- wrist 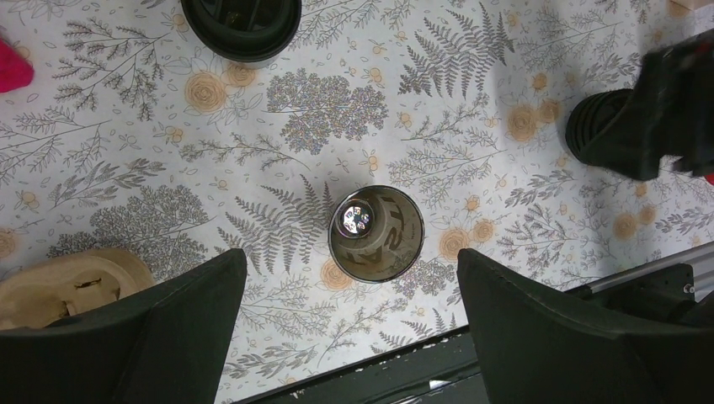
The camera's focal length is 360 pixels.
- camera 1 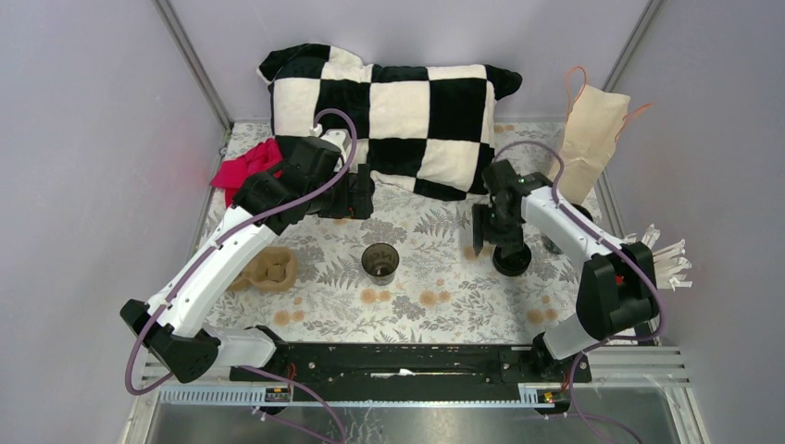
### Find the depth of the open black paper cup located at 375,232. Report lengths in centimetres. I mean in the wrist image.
41.2 cm

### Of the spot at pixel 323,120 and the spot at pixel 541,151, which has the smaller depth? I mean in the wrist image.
the spot at pixel 323,120

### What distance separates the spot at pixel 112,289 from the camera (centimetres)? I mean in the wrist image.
33.2 cm

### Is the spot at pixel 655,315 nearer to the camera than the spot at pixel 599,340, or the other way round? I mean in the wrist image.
the spot at pixel 599,340

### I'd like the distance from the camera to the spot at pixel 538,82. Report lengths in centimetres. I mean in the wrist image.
44.6 cm

